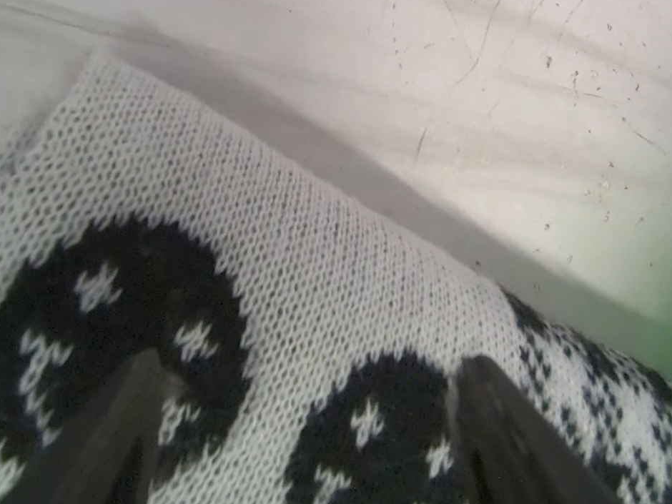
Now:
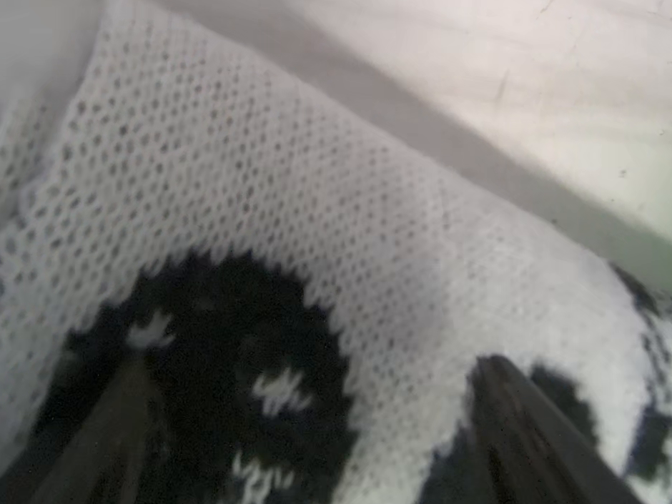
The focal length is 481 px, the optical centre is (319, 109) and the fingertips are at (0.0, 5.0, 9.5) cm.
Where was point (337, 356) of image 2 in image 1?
[237, 316]
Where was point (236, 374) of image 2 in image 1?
[165, 324]
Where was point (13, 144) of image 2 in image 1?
[19, 139]
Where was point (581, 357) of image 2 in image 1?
[453, 353]
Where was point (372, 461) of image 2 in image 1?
[260, 406]
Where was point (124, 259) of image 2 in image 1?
[77, 211]
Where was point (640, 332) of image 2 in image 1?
[519, 345]
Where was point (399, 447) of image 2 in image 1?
[282, 397]
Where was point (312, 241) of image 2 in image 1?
[223, 225]
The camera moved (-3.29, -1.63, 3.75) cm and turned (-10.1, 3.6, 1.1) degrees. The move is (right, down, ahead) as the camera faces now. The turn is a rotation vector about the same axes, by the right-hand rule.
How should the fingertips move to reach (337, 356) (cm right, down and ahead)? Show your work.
Same point in image 1: (237, 316)
Lens distortion: small
Corrected for the turn = (237, 316) rotated by (10.1, -3.6, -1.1) degrees = (214, 225)
Parallax in y = 225 - 356 = -131 px
Pixels from centre = 225 - 109 = 116 px
Depth = (focal length · move down - pixels from centre · move ahead) / parallax = (481 · (-1.63) - 116 · 3.75) / (-131) = (-784.03 - 435) / (-131) = -1219.03 / (-131) = 9.3 cm
Right of the camera ≈ 0.3 cm
Down from the camera ≈ 4.5 cm
From the fingertips = (right, down, depth) - fingertips = (0.3, 4.5, 9.3) - (0.0, 5.0, 9.5) = (0.3, -0.5, -0.2) cm
Between the fingers? yes
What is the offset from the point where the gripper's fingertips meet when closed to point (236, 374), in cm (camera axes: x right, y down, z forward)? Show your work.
Same point in image 1: (165, 324)
Lens distortion: small
Corrected for the turn = (165, 324) rotated by (10.1, -3.6, -1.1) degrees = (145, 235)
Parallax in y = 235 - 374 = -139 px
Pixels from centre = 235 - 109 = 126 px
Depth = (focal length · move down - pixels from centre · move ahead) / parallax = (481 · (-1.63) - 126 · 3.75) / (-139) = (-784.03 - 472.5) / (-139) = -1256.53 / (-139) = 9.0 cm
Right of the camera ≈ -1.6 cm
Down from the camera ≈ 4.7 cm
From the fingertips = (right, down, depth) - fingertips = (-1.6, 4.7, 9.0) - (0.0, 5.0, 9.5) = (-1.6, -0.3, -0.5) cm
Between the fingers? yes
